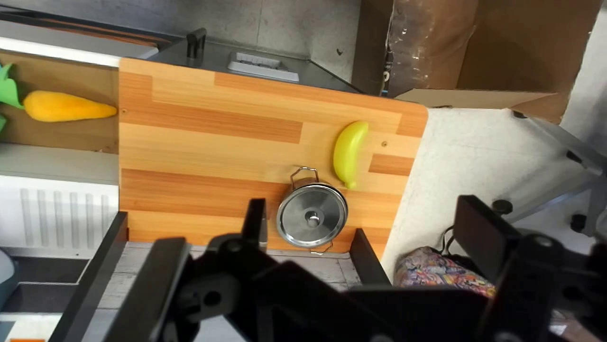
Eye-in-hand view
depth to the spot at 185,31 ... 92 cm.
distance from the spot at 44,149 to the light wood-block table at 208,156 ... 24 cm.
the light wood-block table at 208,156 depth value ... 46 cm.
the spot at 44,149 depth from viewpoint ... 48 cm.
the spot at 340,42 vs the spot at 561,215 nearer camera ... The spot at 340,42.
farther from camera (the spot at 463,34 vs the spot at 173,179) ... The spot at 463,34.
